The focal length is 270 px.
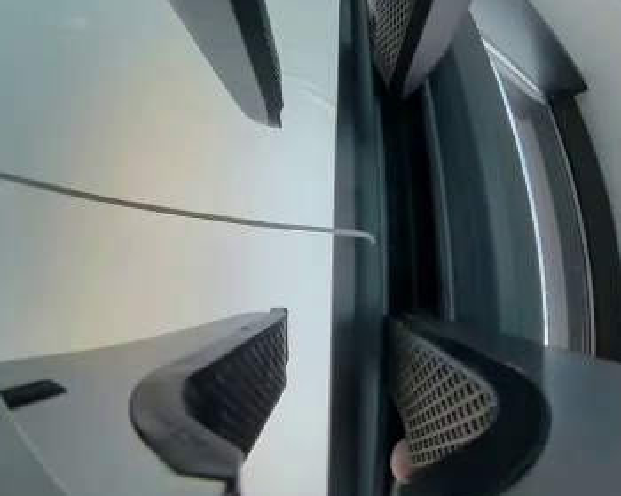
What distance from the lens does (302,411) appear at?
0.161 metres

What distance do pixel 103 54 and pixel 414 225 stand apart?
211mm

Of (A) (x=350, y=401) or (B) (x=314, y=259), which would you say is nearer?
(A) (x=350, y=401)

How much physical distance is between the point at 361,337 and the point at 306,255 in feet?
0.245

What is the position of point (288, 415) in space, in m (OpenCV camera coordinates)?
(-0.014, 0.102, 0.157)

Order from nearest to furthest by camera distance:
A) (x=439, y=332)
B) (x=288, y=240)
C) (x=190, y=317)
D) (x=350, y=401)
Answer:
(x=439, y=332), (x=350, y=401), (x=190, y=317), (x=288, y=240)

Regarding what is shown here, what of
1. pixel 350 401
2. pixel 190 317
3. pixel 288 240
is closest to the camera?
pixel 350 401

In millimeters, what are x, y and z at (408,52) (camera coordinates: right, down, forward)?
(38, -74, 81)

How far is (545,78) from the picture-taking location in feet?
1.421

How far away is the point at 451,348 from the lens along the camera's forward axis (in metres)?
0.072

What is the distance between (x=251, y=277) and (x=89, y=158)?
113mm

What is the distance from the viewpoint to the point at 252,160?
0.527 feet

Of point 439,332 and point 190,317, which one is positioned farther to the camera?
point 190,317

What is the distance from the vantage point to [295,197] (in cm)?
17.1

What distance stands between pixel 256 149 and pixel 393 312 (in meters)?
0.125

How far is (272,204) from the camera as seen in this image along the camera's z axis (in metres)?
0.164

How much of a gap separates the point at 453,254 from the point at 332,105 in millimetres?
152

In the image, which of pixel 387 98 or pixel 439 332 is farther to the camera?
pixel 387 98

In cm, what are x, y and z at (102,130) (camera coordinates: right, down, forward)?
(-12.1, -6.0, 12.3)

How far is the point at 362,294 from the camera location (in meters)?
0.108

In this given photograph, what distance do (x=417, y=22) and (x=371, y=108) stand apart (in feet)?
0.145

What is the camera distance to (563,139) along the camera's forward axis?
0.481 m

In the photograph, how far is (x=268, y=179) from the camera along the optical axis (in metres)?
0.164
